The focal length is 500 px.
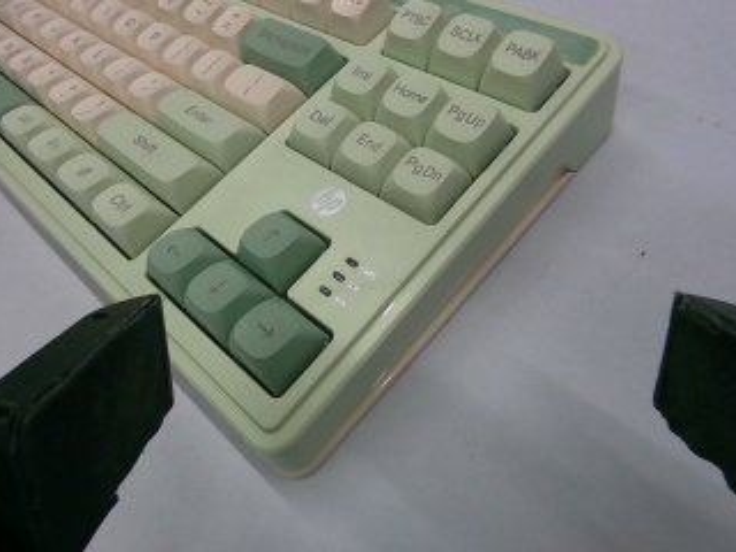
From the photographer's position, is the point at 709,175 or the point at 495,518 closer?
the point at 495,518

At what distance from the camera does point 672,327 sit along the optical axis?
81mm

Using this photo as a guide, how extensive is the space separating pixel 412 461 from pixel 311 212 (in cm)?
6.9

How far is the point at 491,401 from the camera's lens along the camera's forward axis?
12.8 centimetres

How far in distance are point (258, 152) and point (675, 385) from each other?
120 millimetres

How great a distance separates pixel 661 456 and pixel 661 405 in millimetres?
39

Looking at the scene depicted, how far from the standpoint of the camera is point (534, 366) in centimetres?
13.1

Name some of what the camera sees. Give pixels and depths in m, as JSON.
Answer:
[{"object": "green arrow keys", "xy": [233, 286], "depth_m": 0.119}]

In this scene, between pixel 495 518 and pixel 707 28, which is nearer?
pixel 495 518

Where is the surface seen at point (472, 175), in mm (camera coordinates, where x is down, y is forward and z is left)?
(-27, 134, -28)

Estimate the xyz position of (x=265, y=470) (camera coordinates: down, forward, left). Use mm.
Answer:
(49, 126, 26)

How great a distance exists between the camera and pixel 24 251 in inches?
6.99

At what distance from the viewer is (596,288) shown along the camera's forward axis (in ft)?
0.46

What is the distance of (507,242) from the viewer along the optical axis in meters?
0.15

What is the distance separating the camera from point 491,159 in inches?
5.34

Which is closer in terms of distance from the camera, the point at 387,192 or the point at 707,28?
the point at 387,192

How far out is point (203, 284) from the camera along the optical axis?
4.75 inches
